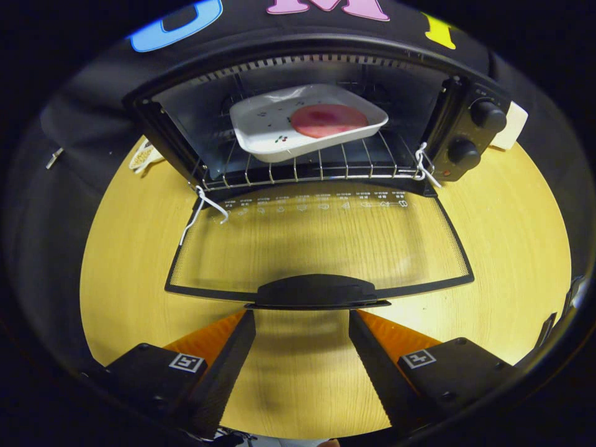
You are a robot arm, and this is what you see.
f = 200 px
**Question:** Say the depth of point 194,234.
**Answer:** Measured from the camera, point 194,234 is 22.6 cm away.

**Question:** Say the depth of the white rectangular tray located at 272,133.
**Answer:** Measured from the camera, the white rectangular tray located at 272,133 is 17.6 cm away.

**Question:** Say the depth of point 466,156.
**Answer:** Measured from the camera, point 466,156 is 13.9 cm away.

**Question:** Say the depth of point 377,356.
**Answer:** Measured from the camera, point 377,356 is 7.7 cm away.

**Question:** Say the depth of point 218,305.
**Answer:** Measured from the camera, point 218,305 is 19.0 cm away.

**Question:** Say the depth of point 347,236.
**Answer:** Measured from the camera, point 347,236 is 20.2 cm away.

